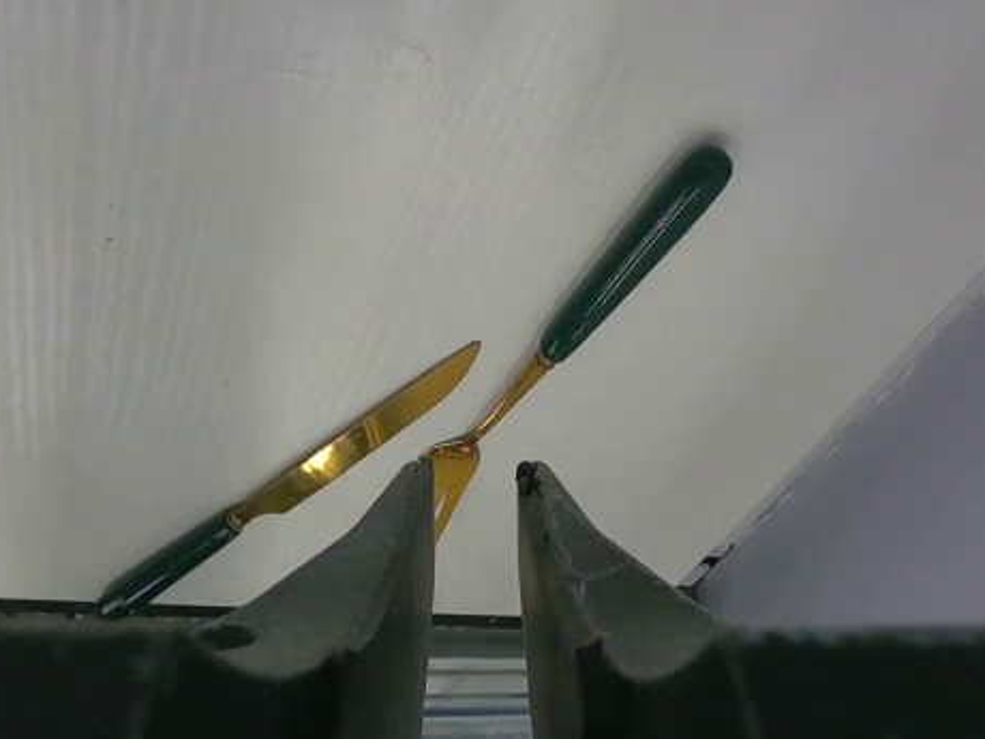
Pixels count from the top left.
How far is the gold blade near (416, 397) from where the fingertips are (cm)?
13.2
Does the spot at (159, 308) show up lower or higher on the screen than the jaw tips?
higher
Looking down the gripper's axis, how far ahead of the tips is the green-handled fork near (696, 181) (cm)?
10.1
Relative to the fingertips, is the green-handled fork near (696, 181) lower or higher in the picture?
higher
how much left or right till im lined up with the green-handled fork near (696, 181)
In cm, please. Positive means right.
5.9
